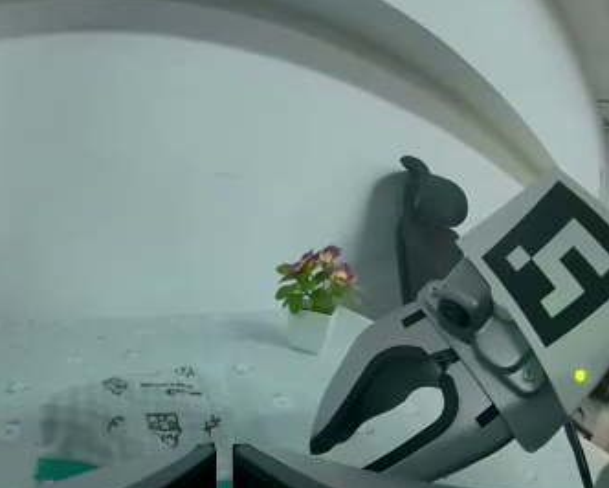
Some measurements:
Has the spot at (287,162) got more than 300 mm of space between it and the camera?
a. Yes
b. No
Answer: a
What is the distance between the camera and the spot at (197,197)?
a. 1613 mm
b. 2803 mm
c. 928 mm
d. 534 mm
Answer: d
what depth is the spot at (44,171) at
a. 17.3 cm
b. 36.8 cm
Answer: b
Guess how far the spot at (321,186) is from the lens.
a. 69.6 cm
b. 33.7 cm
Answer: a
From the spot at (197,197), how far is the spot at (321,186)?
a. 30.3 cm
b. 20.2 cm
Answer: a
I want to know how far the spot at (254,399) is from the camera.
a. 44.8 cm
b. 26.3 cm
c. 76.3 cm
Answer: b
